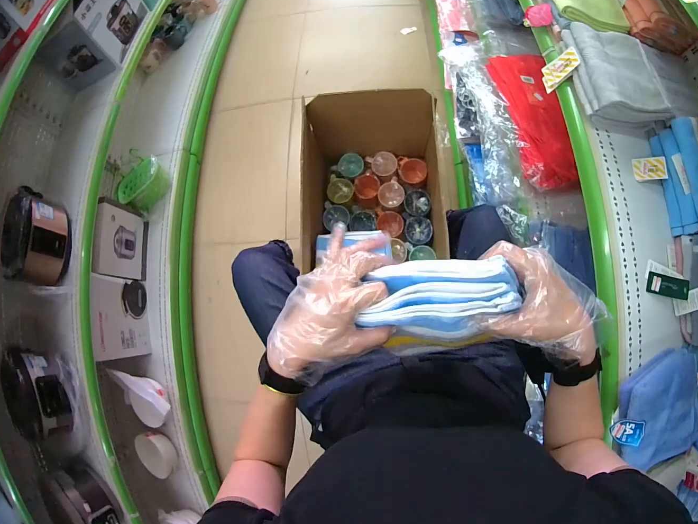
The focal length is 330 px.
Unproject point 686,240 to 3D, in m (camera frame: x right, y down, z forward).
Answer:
(0.542, -0.026, 0.317)

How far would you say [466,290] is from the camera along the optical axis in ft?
0.892

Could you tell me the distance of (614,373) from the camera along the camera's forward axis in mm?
351

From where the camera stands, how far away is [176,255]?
1059mm

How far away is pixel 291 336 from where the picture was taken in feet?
1.044

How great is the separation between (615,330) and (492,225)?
1.067 feet

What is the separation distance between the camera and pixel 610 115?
344 mm

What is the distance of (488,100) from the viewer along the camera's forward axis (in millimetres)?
650

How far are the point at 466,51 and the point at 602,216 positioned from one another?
1.983 ft

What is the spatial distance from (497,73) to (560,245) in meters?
0.455

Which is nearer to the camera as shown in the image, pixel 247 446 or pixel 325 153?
pixel 247 446

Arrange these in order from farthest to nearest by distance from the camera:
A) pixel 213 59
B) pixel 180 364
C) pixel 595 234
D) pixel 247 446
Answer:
pixel 213 59 → pixel 180 364 → pixel 595 234 → pixel 247 446

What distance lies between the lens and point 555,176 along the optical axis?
1.988ft

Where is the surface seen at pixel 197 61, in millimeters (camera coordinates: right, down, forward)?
(-706, -838, 1120)

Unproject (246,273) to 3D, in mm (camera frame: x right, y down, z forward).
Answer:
(-206, 24, 634)

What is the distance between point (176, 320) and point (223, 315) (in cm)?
18.6

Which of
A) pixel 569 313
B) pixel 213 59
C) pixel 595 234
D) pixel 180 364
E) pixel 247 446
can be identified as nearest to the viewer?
pixel 569 313

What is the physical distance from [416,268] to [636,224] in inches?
15.78

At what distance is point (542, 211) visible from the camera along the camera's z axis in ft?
2.148

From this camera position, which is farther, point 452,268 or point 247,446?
point 247,446

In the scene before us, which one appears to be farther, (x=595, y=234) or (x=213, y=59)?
(x=213, y=59)

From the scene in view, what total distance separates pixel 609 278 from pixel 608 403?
20.1 cm

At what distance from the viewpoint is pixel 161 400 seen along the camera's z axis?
0.806 meters
